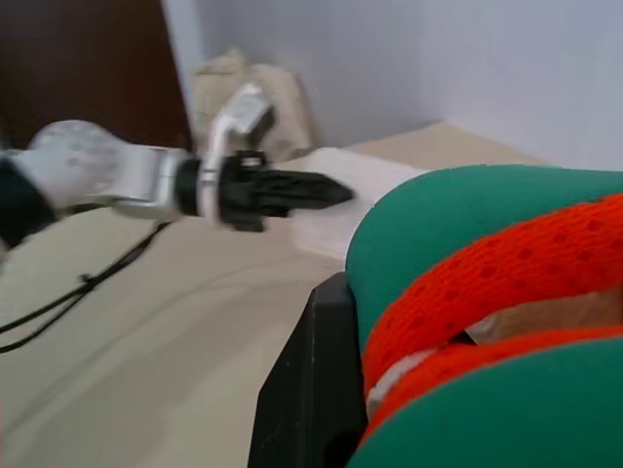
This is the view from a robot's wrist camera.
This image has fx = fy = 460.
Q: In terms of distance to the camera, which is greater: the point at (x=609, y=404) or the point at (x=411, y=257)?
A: point at (x=411, y=257)
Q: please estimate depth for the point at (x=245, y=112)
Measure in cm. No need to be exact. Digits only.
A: 37
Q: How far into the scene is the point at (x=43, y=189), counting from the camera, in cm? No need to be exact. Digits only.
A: 32
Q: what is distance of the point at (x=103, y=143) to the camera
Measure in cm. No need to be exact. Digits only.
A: 35
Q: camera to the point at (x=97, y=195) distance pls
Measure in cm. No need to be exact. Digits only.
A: 35
